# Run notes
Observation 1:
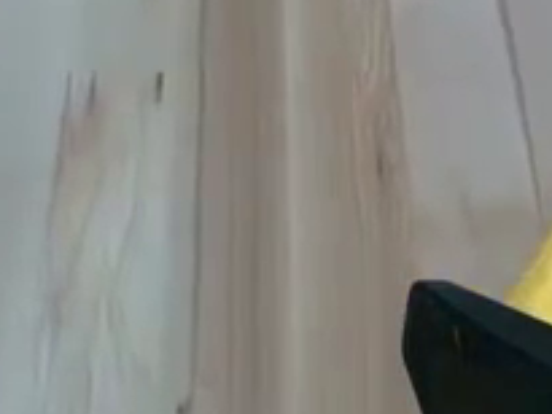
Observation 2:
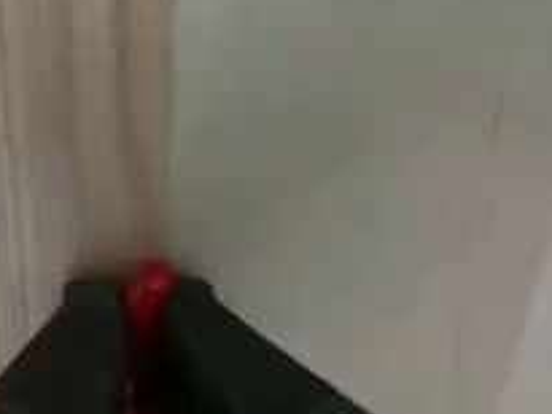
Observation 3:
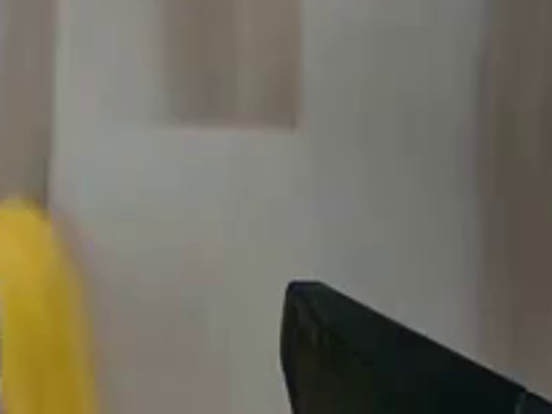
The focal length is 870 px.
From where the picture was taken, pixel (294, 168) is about 15.7cm away.
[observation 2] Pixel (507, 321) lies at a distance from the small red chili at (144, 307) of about 4.4cm.
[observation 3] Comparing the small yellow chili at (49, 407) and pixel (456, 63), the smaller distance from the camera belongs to the small yellow chili at (49, 407).
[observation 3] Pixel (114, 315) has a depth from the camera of 15.0cm.
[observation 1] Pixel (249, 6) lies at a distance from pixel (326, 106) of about 5.9cm.
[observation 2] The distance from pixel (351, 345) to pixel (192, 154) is 3.3cm.
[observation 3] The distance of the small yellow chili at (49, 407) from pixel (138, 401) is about 1.8cm.
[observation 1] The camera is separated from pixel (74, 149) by 32.9cm.
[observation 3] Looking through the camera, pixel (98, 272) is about 14.9cm away.
